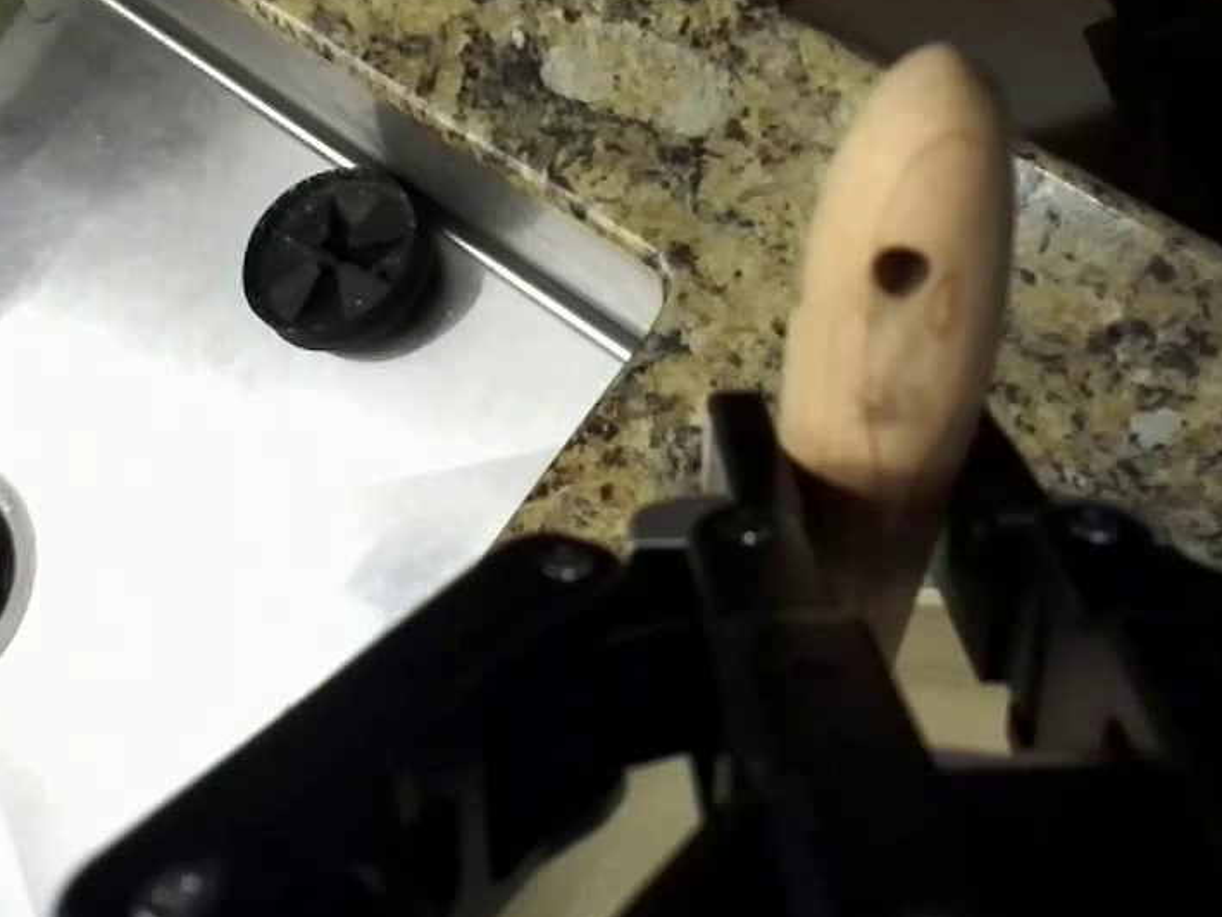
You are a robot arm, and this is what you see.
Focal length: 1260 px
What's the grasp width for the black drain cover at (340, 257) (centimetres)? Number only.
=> 8.7
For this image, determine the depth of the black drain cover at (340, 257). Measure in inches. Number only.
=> 21.5
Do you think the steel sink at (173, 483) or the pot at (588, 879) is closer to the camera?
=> pot
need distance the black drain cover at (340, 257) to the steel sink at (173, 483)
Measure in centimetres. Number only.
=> 12.8
